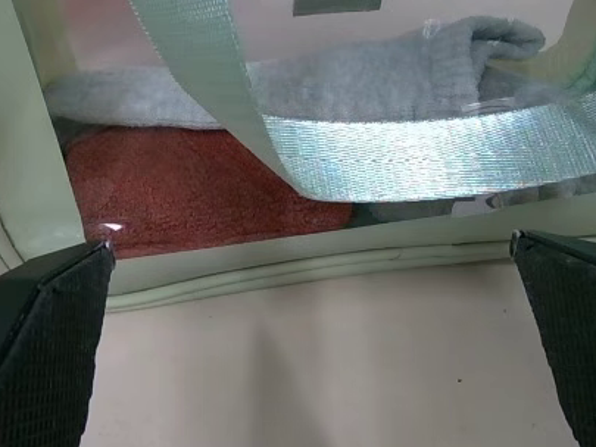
Input: Tell me the distance from the viewpoint to the green strap at pixel 236,63. Answer in m. Return JSON.
Output: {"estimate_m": 0.120}
Input: In the actual world, the green strap at pixel 236,63 is how far from pixel 175,181 (m)? Return JSON.
Output: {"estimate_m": 0.075}
Input: How far is pixel 495,44 located from pixel 33,83 (m)? Return JSON.
Output: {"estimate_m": 0.160}
Input: Would you say pixel 495,44 or pixel 405,193 is farther from the camera? Return JSON.
Output: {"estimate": "pixel 495,44"}
Input: Identify whichever of pixel 217,377 and pixel 336,249 lies farther from the camera. Return JSON.
Output: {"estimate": "pixel 336,249"}
Input: Of pixel 175,181 and pixel 320,441, which one is farther from the camera? Return JSON.
Output: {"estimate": "pixel 175,181"}
Input: Give me the range from the camera to pixel 33,83. Answer in m. Return JSON.
Output: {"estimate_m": 0.142}
